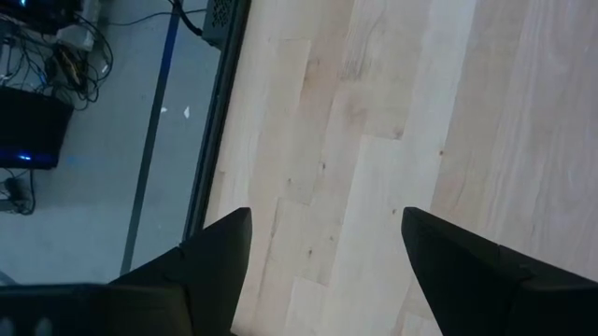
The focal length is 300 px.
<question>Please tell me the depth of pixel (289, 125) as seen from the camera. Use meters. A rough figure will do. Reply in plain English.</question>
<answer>Pixel (289, 125) has a depth from the camera of 0.4m.</answer>
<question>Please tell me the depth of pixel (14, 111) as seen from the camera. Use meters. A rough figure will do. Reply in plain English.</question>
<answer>Pixel (14, 111) has a depth from the camera of 1.8m.</answer>
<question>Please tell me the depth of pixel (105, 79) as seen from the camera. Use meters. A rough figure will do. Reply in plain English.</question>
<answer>Pixel (105, 79) has a depth from the camera of 1.9m.</answer>
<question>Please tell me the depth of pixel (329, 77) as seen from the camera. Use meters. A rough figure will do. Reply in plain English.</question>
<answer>Pixel (329, 77) has a depth from the camera of 0.4m.</answer>
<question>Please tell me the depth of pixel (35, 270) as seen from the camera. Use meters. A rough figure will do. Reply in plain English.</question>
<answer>Pixel (35, 270) has a depth from the camera of 2.0m.</answer>
